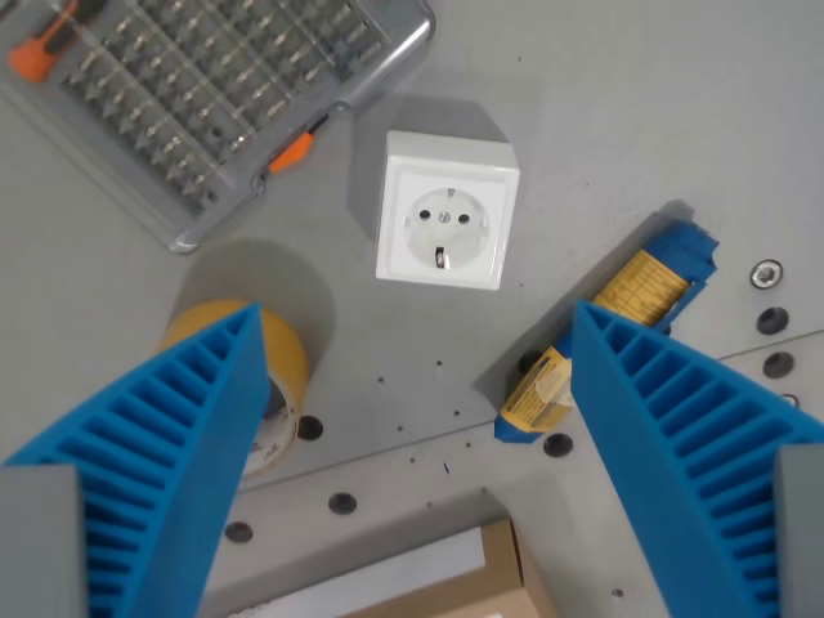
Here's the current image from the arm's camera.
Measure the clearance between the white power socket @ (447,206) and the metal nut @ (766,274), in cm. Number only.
15.0
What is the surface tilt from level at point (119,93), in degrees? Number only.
3
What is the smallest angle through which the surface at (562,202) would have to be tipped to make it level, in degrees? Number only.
0
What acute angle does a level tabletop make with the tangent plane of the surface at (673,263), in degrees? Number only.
44
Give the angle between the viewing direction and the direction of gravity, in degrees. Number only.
26
